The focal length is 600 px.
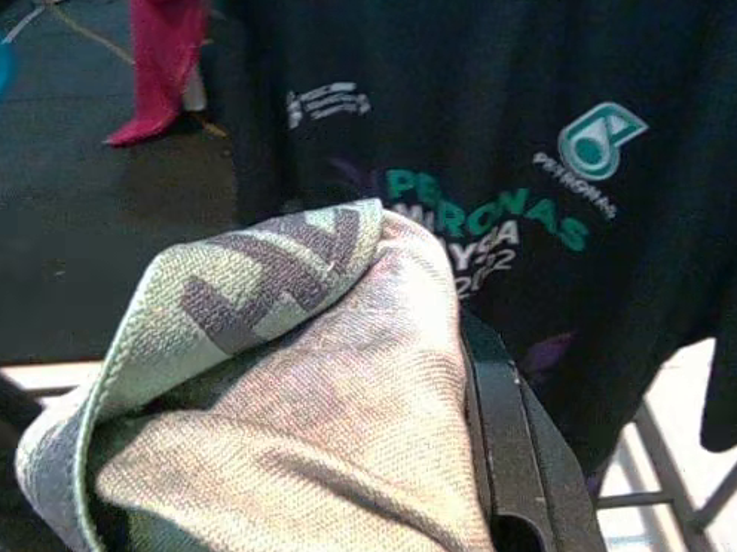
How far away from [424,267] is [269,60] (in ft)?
1.104

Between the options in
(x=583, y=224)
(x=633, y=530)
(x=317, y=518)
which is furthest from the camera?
(x=633, y=530)

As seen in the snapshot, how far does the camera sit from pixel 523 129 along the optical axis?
337mm

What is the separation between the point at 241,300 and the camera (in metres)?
0.078

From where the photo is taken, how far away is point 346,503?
0.065 m

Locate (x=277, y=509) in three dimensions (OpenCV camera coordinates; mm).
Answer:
(-9, 24, 63)

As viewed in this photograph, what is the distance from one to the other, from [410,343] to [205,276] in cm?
2.8

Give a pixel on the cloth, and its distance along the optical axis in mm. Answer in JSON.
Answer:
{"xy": [278, 422], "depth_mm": 73}

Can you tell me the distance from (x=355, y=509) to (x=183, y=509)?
0.71 inches

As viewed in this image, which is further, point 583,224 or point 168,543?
point 583,224

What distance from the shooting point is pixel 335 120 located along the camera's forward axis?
1.303 ft

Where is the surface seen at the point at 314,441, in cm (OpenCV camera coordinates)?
(-0.6, 1.9, 7.1)

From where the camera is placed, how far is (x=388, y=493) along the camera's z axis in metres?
0.065

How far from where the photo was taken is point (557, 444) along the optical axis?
0.077m

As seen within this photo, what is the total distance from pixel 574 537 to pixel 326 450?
30 mm

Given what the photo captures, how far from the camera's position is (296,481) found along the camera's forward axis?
66 mm

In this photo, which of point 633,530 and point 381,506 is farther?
point 633,530

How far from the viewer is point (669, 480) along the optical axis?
2.319 feet
